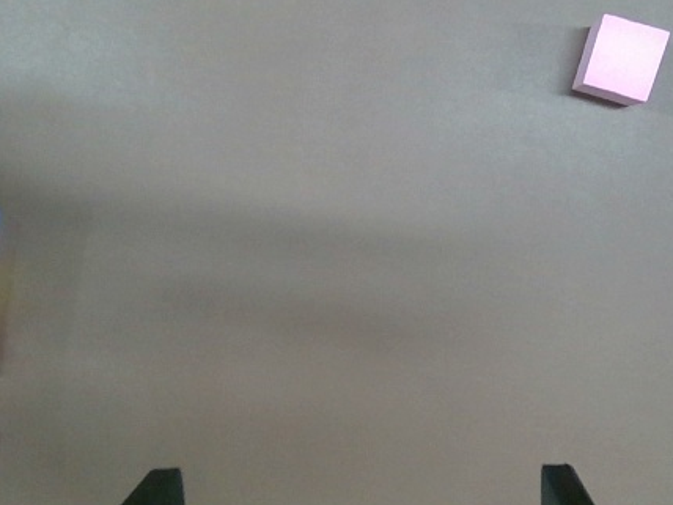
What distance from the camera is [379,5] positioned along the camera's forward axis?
597 millimetres

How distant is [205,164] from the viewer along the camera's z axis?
66.2cm

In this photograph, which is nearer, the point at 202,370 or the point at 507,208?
the point at 507,208

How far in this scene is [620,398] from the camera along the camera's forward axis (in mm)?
613

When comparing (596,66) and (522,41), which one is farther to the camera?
(522,41)

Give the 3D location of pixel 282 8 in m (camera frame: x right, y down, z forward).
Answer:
(-0.053, -0.244, 0.617)

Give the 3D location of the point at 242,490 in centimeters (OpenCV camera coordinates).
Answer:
(-10.7, 27.6, 72.2)

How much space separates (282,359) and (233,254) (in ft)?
0.418

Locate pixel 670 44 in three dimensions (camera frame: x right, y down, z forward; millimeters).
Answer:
(318, -199, 546)

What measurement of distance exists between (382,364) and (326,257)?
13.1cm

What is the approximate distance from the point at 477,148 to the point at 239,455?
0.436 meters

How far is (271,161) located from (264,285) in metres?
0.134

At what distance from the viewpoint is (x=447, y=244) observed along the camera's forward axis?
0.623m

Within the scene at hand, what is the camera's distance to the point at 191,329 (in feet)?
2.294

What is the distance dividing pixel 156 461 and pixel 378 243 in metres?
0.373

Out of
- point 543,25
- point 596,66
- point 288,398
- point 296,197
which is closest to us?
point 596,66

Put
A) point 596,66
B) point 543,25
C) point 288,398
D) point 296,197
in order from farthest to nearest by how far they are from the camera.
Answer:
point 288,398, point 296,197, point 543,25, point 596,66

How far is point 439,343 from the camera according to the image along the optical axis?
64.3 centimetres

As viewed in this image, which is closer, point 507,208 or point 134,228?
point 507,208

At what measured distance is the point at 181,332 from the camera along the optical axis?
70.2 cm

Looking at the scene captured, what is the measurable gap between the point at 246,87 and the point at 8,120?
0.886 feet

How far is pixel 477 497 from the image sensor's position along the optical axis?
665mm

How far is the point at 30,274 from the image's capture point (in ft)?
2.390
